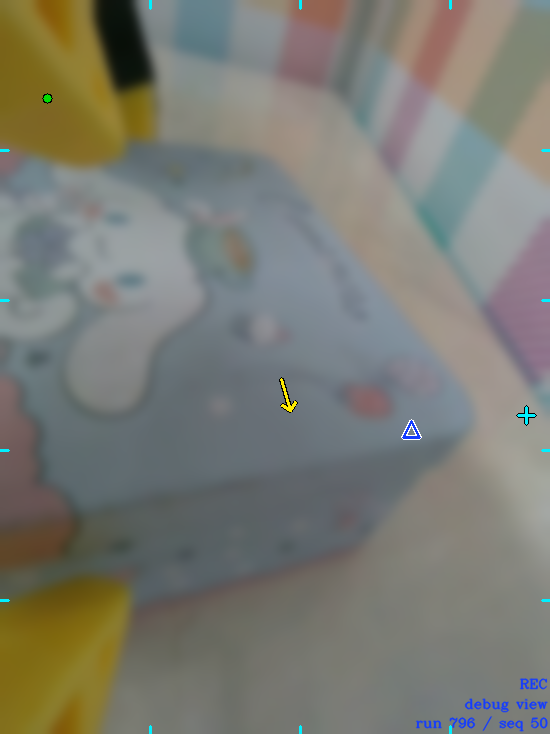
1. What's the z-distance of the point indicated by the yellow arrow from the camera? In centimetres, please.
10.5
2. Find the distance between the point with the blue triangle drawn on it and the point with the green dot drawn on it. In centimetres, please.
9.9
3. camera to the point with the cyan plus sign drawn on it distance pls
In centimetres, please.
24.7
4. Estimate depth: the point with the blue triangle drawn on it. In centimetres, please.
10.9
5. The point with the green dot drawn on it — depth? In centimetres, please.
7.3
